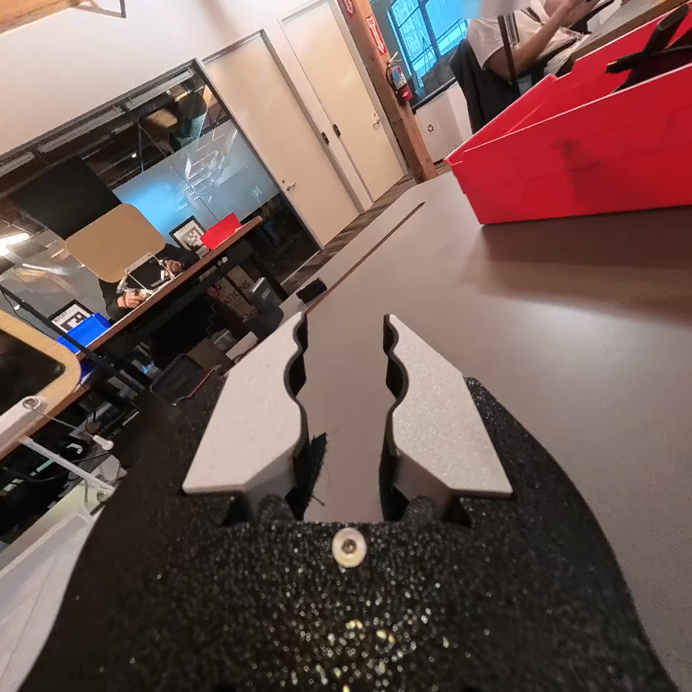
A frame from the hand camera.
[request] Length of the straight line joining the small black box at (310, 290) and the grey table at (524, 337) in inches?
[reply] 16.8
[request] Q: distance between the surface at (0, 11) and the surface at (545, 456) in inches?
[reply] 179.4
[request] Estimate the depth separation of the small black box at (310, 290) relative to the surface at (443, 509). Measure in inches.
[reply] 20.5
[request] please estimate depth for the grey table at (524, 337)
Measure in inches.
[reply] 9.1
[request] depth from camera for the surface at (0, 11)
Measure in inches.
[reply] 92.5
[request] Is the surface at (240, 324) located more distant from the camera compared to the surface at (545, 456)? (yes/no)
[reply] yes
[request] For this image, determine the depth of the surface at (629, 234). Measure in inches.
[reply] 9.8
